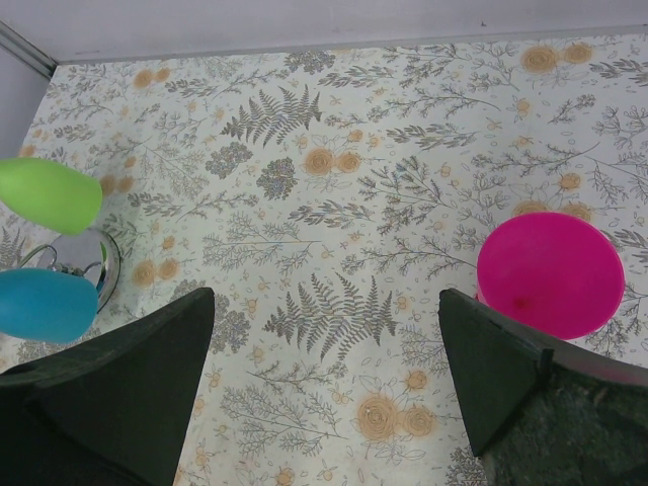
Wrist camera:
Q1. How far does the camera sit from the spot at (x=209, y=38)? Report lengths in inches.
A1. Depth: 25.0 inches.

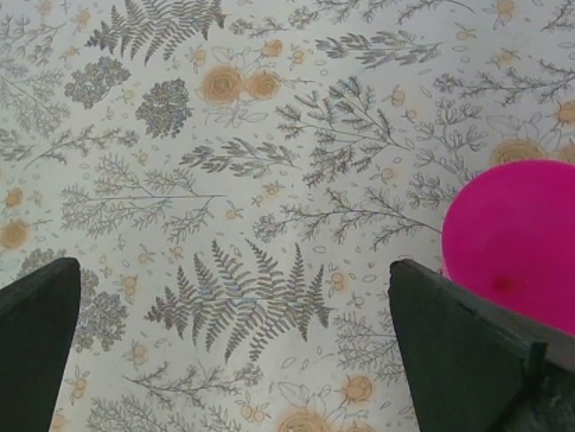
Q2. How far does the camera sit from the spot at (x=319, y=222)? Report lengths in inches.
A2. Depth: 17.9 inches.

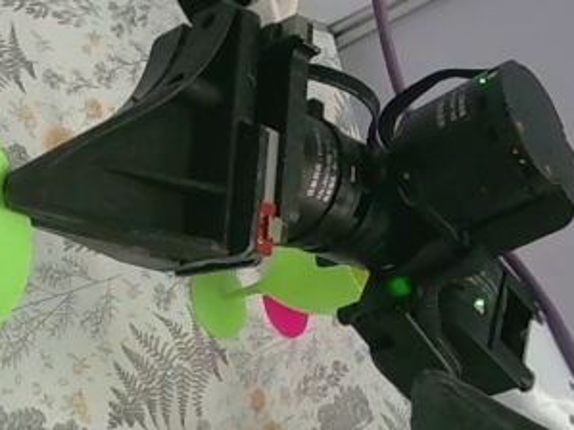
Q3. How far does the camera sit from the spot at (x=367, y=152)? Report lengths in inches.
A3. Depth: 13.5 inches.

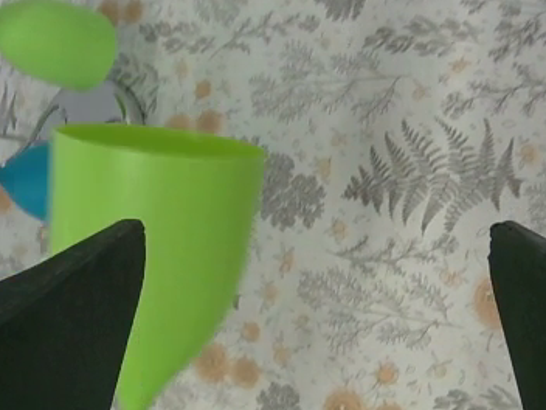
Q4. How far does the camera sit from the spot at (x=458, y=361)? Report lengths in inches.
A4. Depth: 19.9 inches.

